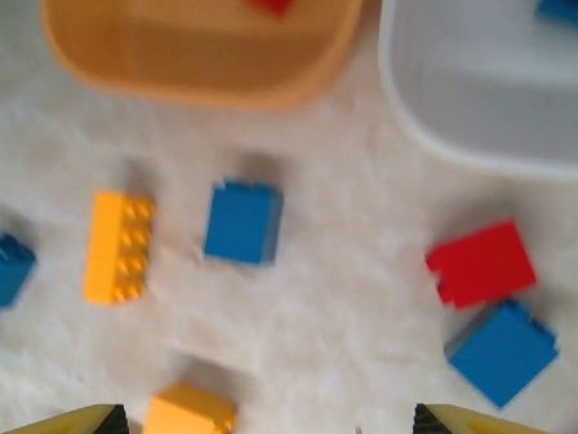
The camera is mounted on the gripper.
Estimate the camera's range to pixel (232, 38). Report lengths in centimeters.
Close to 29.7 centimeters.
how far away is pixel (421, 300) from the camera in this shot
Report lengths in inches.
Close to 10.7 inches.
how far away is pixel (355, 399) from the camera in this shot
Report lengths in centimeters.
I'd estimate 27.6 centimeters.
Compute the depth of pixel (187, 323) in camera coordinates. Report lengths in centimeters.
30.0 centimeters, roughly.
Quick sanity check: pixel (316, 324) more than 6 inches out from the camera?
yes
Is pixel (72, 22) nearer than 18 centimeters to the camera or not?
no
